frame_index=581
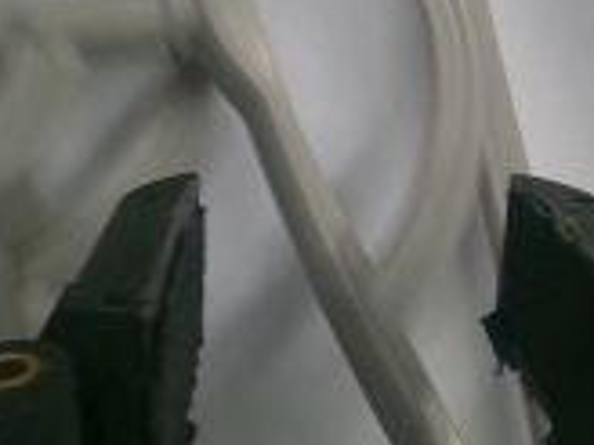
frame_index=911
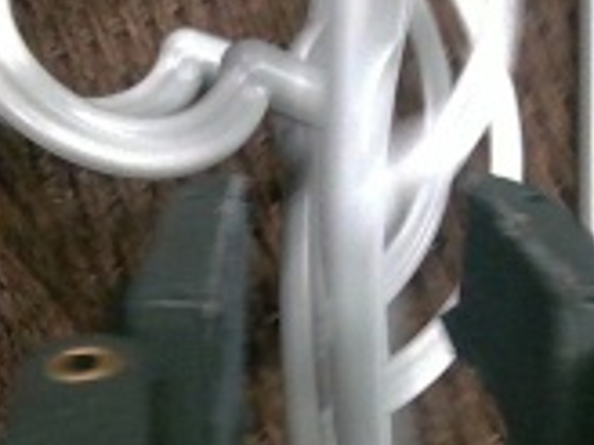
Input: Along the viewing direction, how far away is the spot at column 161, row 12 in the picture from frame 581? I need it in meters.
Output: I'd estimate 0.159 metres.
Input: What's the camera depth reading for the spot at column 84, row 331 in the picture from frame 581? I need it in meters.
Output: Looks like 0.072 metres.
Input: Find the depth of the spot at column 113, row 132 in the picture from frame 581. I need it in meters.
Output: It's 0.149 metres away.
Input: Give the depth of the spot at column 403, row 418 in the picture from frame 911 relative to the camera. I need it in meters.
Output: The camera is 0.221 metres from the spot at column 403, row 418 in the picture from frame 911.
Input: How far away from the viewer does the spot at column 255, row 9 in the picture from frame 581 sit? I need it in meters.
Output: About 0.165 metres.
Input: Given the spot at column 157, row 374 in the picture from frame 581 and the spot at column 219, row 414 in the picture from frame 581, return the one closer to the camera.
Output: The spot at column 157, row 374 in the picture from frame 581 is closest.
